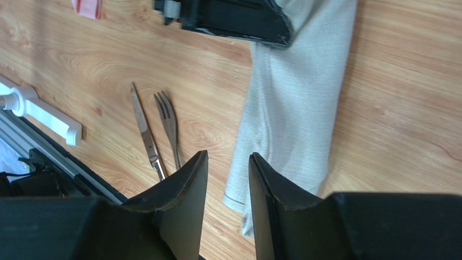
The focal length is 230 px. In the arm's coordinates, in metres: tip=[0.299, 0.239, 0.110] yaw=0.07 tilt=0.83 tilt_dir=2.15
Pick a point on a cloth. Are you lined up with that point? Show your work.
Cloth: at (286, 127)
Going straight down, the gripper lands at: (270, 132)
Offset right in the image ≈ 0.014 m
Offset up in the image ≈ 0.005 m
Image right, in the arm's axes = (cos(yaw), sin(yaw)) = (cos(0.07), sin(0.07)) = (0.998, 0.070)
Image up, in the arm's axes = (-sin(yaw), cos(yaw)) = (-0.070, 0.998)
Move = offset right × image right + offset up × image up = 0.014 × (0.998, 0.070) + 0.005 × (-0.070, 0.998) = (0.014, 0.006) m
Target = tip + move = (0.299, 0.239) + (0.014, 0.006) = (0.313, 0.245) m
Length of the move = √(0.014² + 0.006²) = 0.015 m
Lined up (within 0.02 m)? 0.015 < 0.02, so yes
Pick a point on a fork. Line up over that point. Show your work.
Fork: at (164, 105)
Going straight down, the gripper lands at: (270, 132)
Offset right in the image ≈ -0.140 m
Offset up in the image ≈ 0.022 m
Image right, in the arm's axes = (cos(yaw), sin(yaw)) = (cos(0.07), sin(0.07)) = (0.998, 0.070)
Image up, in the arm's axes = (-sin(yaw), cos(yaw)) = (-0.070, 0.998)
Move = offset right × image right + offset up × image up = -0.140 × (0.998, 0.070) + 0.022 × (-0.070, 0.998) = (-0.141, 0.012) m
Target = tip + move = (0.299, 0.239) + (-0.141, 0.012) = (0.158, 0.251) m
Length of the move = √((-0.141)² + 0.012²) = 0.142 m
Lined up before moving (within 0.02 m)? 0.142 ≥ 0.02, so no
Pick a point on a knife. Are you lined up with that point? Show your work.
Knife: at (149, 145)
Going straight down, the gripper lands at: (270, 132)
Offset right in the image ≈ -0.175 m
Offset up in the image ≈ -0.034 m
Image right, in the arm's axes = (cos(yaw), sin(yaw)) = (cos(0.07), sin(0.07)) = (0.998, 0.070)
Image up, in the arm's axes = (-sin(yaw), cos(yaw)) = (-0.070, 0.998)
Move = offset right × image right + offset up × image up = -0.175 × (0.998, 0.070) + (-0.034) × (-0.070, 0.998) = (-0.172, -0.046) m
Target = tip + move = (0.299, 0.239) + (-0.172, -0.046) = (0.127, 0.193) m
Length of the move = √((-0.172)² + (-0.046)²) = 0.178 m
Lined up (within 0.02 m)? 0.178 ≥ 0.02, so no
